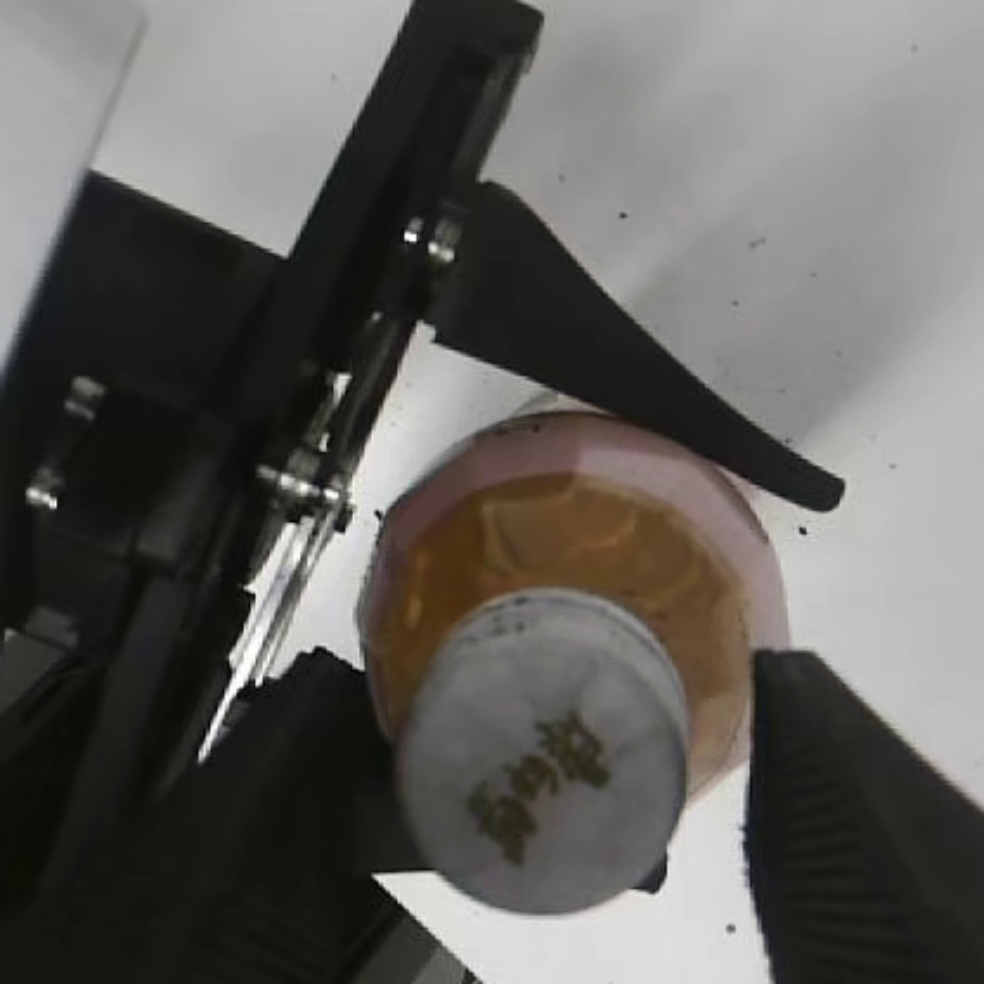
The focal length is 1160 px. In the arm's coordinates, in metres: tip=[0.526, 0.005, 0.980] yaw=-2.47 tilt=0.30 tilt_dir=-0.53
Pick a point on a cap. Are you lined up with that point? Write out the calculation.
Cap: at (542, 781)
Going straight down, the gripper lands at: (553, 745)
Error right in the image ≈ 0.000 m
Error up in the image ≈ 0.001 m
Image right, in the arm's axes = (cos(yaw), sin(yaw)) = (cos(-2.47), sin(-2.47)) = (-0.783, -0.622)
Image up, in the arm's axes = (-sin(yaw), cos(yaw)) = (0.622, -0.783)
Move = error right · image right + error up · image up = 0.000 · (-0.783, -0.622) + 0.001 · (0.622, -0.783) = (0.001, -0.001) m
New position = tip + move = (0.526, 0.005) + (0.001, -0.001) = (0.527, 0.004) m
Distance to move = √(0.001² + (-0.001)²) = 0.001 m
Lined up (within 0.02 m)? 0.001 < 0.02, so yes
